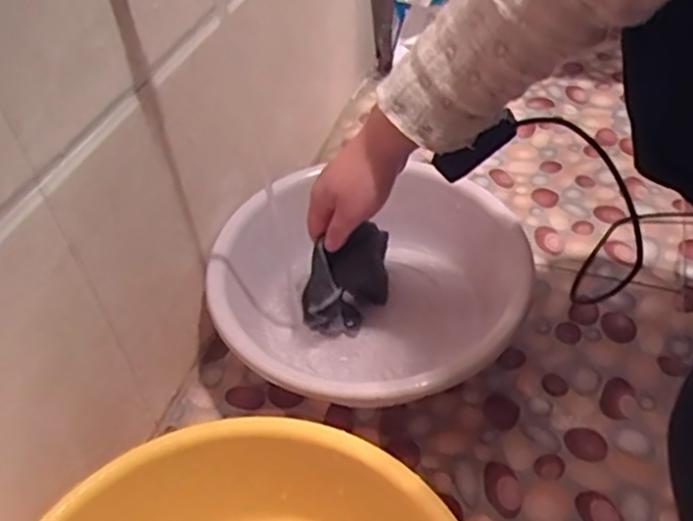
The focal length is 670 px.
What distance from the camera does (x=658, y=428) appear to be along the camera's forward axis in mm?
583

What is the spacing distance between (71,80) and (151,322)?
0.222 m

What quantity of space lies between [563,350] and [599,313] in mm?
61

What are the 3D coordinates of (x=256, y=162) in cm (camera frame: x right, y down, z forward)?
(-9.4, -10.4, 70.2)

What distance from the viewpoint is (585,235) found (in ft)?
2.479

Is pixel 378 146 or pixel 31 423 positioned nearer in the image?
pixel 31 423

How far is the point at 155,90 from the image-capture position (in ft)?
1.608

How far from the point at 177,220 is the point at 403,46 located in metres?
0.520

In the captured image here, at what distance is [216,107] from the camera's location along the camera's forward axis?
61.0 cm

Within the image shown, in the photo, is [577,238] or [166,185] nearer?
[166,185]

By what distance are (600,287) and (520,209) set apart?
0.147m

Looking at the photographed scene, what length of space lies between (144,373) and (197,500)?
12.6 cm

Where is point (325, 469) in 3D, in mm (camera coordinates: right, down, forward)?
(-15, 150, 478)

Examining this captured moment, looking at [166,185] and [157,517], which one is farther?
[166,185]

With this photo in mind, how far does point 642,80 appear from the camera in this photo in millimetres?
448

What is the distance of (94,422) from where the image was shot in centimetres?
51.4

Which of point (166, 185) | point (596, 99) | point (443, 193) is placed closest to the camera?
point (166, 185)

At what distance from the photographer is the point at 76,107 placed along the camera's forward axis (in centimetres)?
42.7

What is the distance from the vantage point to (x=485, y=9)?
42.9cm

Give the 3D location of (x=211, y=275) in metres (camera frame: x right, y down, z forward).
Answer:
(-0.121, 0.014, 0.599)

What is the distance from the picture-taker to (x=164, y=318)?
58.0cm

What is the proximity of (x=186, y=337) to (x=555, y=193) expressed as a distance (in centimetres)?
47.5

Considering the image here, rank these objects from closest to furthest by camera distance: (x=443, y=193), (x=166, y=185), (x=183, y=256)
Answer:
(x=166, y=185) < (x=183, y=256) < (x=443, y=193)
